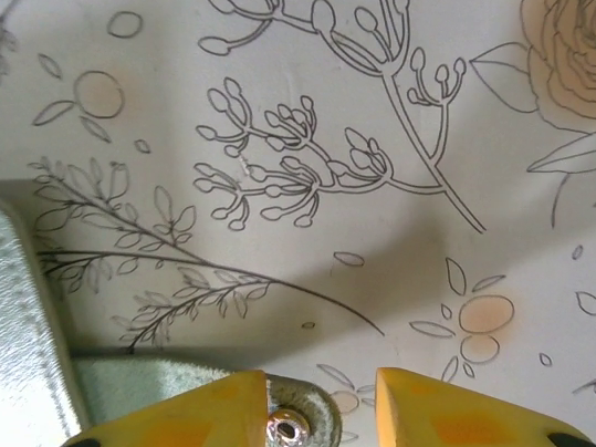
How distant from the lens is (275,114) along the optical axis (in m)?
0.082

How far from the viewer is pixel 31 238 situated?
0.095 m

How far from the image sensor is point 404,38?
76 mm

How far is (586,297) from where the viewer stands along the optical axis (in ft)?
0.314

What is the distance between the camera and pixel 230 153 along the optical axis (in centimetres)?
8.6

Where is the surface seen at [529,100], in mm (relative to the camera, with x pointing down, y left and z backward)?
(-23, -44, -79)

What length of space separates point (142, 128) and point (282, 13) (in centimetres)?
3.4

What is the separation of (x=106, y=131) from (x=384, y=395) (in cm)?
7.4

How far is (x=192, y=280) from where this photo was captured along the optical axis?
0.097 metres

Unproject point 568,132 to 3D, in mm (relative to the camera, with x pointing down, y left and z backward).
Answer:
(-18, -53, -81)

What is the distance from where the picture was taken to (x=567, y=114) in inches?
3.16

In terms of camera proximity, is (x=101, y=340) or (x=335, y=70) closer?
(x=335, y=70)

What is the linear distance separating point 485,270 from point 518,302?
0.48 inches

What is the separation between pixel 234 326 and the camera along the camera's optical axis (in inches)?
4.02

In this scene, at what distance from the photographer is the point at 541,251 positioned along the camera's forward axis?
92 millimetres

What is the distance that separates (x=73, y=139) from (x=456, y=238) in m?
0.080

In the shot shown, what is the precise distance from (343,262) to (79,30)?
6.7cm

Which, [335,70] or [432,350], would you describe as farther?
[432,350]

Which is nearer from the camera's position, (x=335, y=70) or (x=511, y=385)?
(x=335, y=70)

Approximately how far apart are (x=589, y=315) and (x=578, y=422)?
3.5 cm

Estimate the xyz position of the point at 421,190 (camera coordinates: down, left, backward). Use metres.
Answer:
(-0.007, -0.025, -0.087)
